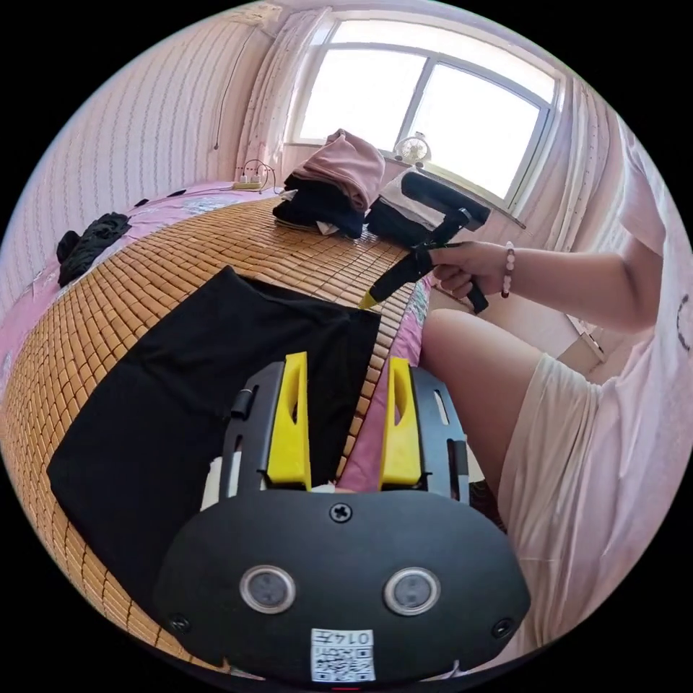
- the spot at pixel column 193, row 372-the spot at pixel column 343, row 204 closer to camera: spot at pixel column 193, row 372
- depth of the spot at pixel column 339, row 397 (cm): 23.4
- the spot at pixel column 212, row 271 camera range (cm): 34.9
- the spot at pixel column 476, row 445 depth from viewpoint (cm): 24.3
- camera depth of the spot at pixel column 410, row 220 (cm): 59.4
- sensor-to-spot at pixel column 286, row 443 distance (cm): 6.9
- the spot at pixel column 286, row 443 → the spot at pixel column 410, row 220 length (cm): 75.5
